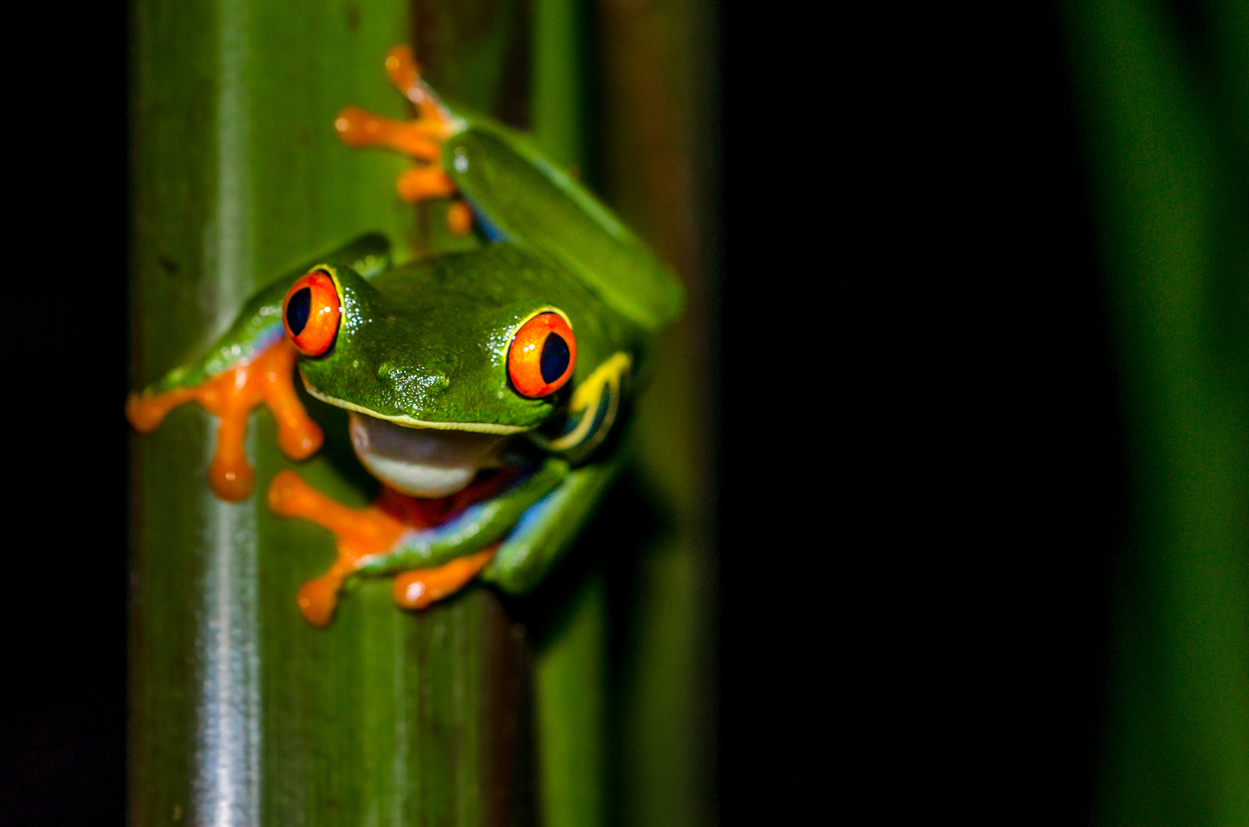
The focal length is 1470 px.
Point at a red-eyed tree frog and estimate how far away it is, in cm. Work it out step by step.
Position in the image: (446, 366)
Endpoints: (301, 606), (566, 176)
Span in pixels = sqrt((566 - 301)^2 + (606 - 176)^2) = 505 px
Physical span: about 3.8 cm
Depth = focal length * physical span / span in pixels = 1470 * 3.8 / 505 = 11.1 cm
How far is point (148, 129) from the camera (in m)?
0.10
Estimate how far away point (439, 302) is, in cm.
11.1
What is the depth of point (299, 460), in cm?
10.0
